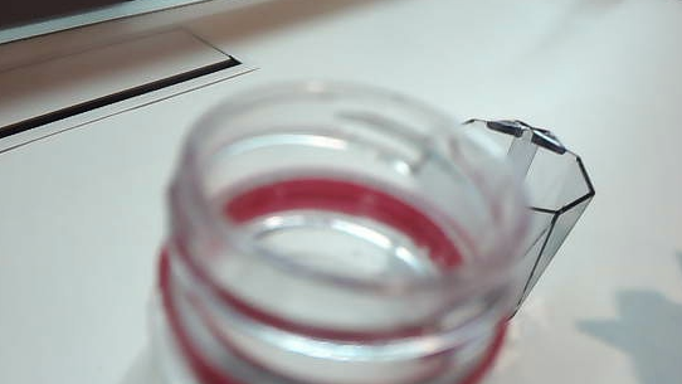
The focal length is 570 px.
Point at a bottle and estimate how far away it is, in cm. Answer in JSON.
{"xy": [342, 249], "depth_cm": 37.6}
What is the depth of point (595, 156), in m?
0.512
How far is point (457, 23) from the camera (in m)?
0.732
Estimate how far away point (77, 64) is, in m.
0.515
